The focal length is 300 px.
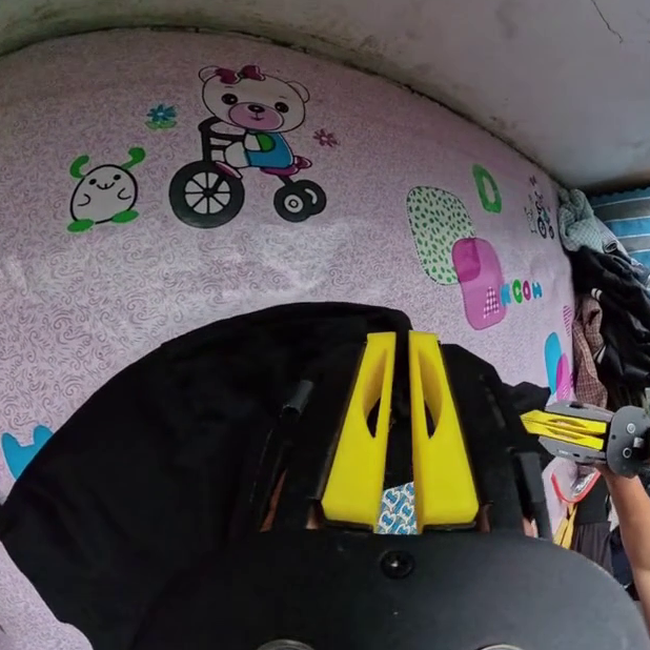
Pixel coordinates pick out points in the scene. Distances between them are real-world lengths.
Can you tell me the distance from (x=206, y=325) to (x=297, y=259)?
0.114 m

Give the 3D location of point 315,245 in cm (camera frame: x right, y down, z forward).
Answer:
(-1.2, -8.5, 31.4)

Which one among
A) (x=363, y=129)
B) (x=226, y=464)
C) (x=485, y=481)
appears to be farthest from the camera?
(x=363, y=129)

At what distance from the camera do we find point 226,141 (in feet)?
0.903

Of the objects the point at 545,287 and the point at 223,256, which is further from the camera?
the point at 545,287

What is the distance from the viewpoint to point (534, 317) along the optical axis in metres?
0.564

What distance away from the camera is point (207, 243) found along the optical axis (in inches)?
10.33

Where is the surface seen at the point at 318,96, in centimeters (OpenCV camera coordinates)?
(-2.5, -30.6, 33.5)

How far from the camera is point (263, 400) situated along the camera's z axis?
0.817 feet

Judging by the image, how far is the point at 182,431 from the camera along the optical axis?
0.218 m

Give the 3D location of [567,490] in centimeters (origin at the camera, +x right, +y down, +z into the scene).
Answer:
(74.4, 53.4, 62.9)

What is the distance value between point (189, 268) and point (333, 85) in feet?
1.077

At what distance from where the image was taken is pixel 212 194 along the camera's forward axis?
26.7 cm

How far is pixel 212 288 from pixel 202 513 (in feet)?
0.628

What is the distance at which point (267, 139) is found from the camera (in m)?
0.297

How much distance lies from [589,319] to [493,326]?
57.5 cm

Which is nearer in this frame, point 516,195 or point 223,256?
point 223,256

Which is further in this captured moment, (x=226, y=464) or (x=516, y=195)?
(x=516, y=195)

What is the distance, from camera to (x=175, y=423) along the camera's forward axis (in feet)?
0.712

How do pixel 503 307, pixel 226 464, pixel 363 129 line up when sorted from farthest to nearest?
pixel 503 307, pixel 363 129, pixel 226 464

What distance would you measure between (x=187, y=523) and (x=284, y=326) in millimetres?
189

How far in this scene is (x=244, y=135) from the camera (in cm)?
28.5

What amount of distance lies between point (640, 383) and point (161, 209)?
1.135 meters
